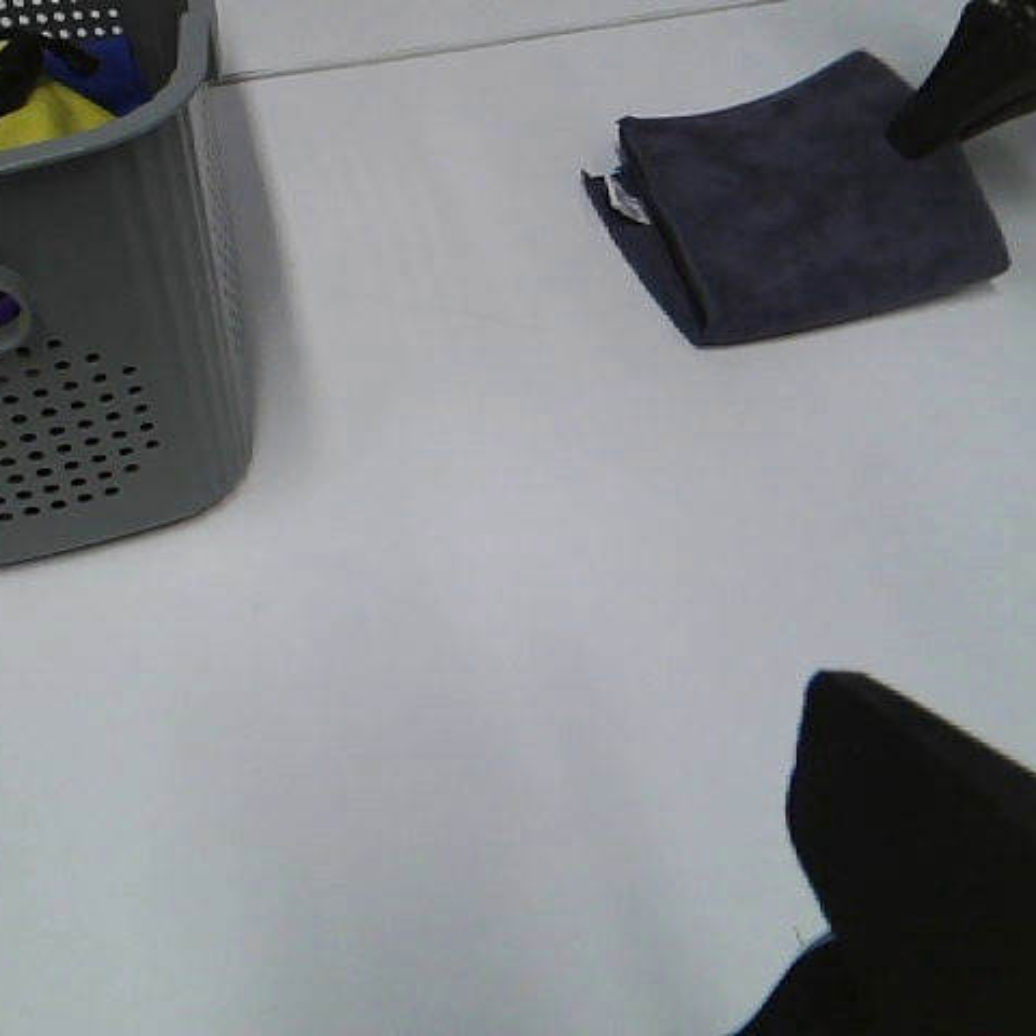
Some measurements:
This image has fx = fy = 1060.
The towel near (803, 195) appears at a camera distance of 52.7 cm.
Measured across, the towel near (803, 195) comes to 17.0 cm.
